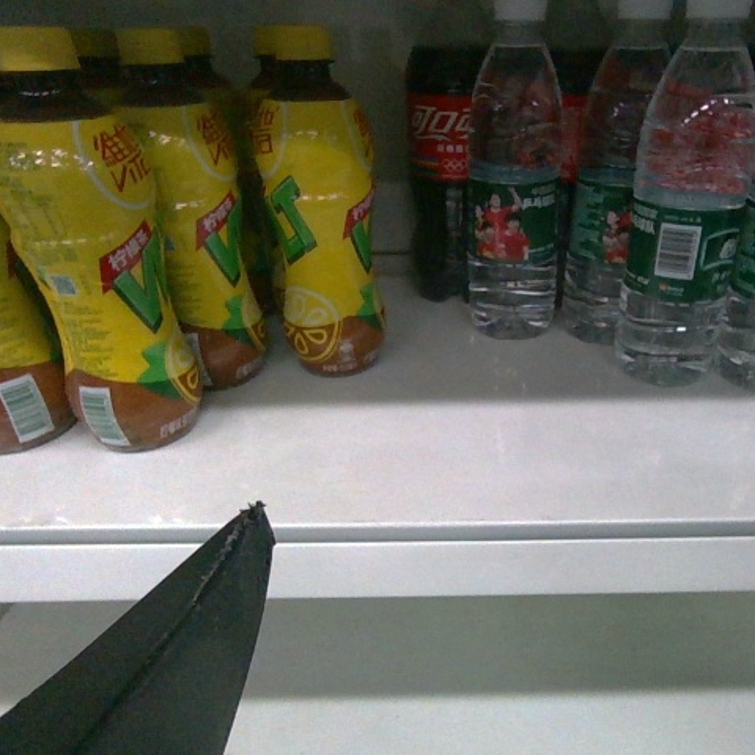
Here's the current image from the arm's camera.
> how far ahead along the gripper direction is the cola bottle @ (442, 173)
0.407m
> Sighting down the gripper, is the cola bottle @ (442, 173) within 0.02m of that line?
no
